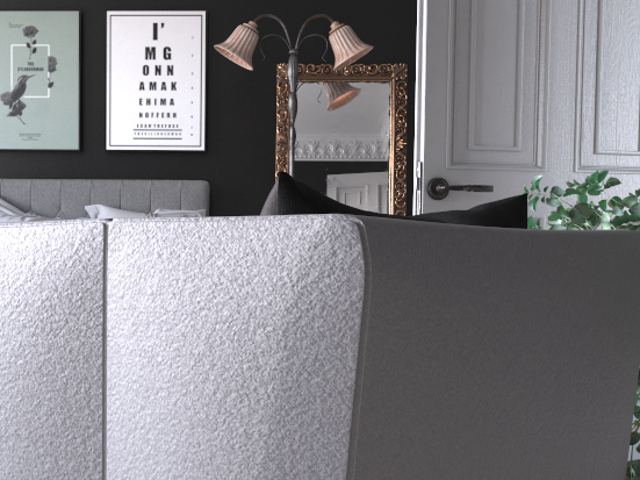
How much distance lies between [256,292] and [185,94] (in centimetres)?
698

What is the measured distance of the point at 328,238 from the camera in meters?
1.03

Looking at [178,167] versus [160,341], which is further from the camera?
[178,167]

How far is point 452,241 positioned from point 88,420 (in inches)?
19.3

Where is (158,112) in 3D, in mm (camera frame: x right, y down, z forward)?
(-1235, -975, 7875)

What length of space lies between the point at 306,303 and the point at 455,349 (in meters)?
0.18

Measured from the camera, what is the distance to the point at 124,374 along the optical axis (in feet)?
3.93

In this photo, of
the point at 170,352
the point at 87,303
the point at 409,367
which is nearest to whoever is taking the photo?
the point at 409,367

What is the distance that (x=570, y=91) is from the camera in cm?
379

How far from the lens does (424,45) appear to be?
3.64 m

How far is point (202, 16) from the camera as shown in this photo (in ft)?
25.9

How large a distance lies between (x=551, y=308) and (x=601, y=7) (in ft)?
9.21

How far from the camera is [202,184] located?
778 cm

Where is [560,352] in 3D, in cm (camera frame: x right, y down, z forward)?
(30, 14, 130)

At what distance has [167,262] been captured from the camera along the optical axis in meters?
1.16

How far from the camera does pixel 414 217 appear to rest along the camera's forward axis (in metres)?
1.47

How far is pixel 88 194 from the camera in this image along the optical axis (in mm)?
7735

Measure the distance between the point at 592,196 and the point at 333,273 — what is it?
2.96 metres

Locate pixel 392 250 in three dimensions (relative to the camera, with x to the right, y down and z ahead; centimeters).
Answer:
(7, 1, 104)

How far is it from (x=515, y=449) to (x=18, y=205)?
698 cm

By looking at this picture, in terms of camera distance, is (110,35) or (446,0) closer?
(446,0)

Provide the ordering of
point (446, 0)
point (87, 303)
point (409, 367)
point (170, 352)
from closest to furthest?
point (409, 367)
point (170, 352)
point (87, 303)
point (446, 0)

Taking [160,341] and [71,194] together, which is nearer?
[160,341]
